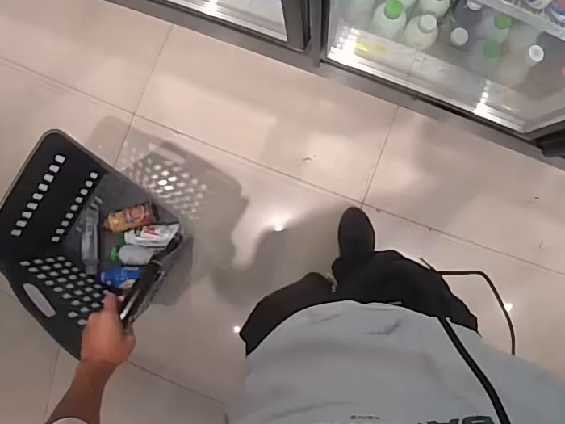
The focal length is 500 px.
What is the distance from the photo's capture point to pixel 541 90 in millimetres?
1100

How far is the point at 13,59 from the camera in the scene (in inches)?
68.03

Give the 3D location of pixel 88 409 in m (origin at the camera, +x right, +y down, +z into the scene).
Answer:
(-0.269, 0.278, 0.609)

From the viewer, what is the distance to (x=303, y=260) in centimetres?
153.4

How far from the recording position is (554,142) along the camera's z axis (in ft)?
3.73

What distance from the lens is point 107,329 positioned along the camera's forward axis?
0.71m

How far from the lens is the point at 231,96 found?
5.267ft

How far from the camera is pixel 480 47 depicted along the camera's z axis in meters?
1.14

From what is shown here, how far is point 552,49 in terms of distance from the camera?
3.400ft

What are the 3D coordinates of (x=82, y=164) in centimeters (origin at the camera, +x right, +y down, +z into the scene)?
(-58.9, -12.2, 137.4)

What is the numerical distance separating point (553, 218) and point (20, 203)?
166.9cm

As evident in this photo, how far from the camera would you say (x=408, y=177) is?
1.57 meters

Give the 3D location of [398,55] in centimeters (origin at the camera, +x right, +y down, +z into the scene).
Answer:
(31.4, -42.0, 127.3)
